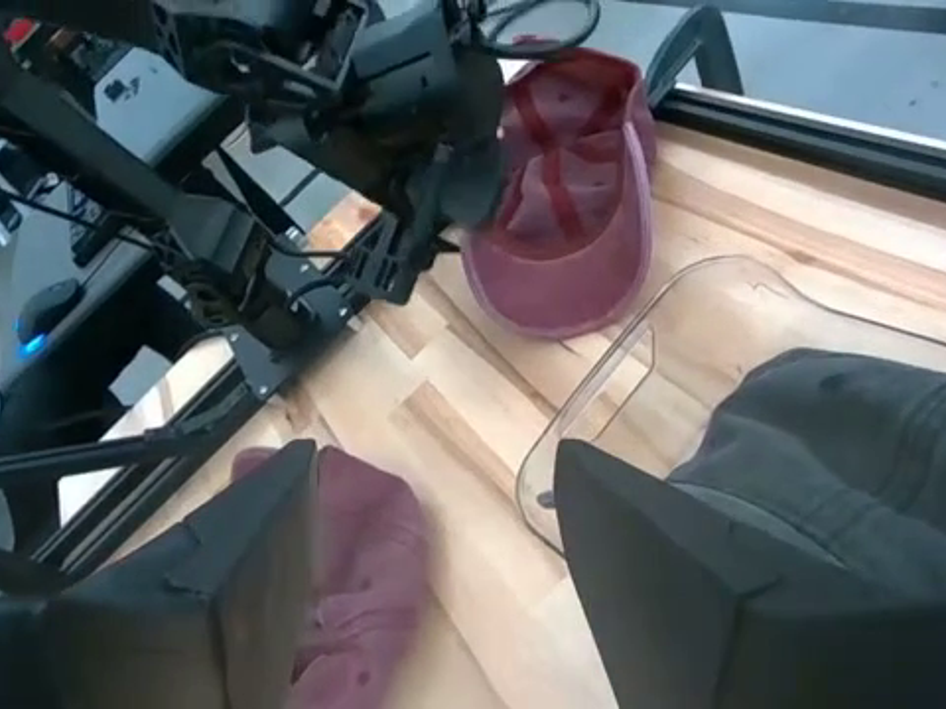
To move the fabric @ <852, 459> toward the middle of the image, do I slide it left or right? Left
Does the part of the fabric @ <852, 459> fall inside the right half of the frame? Yes
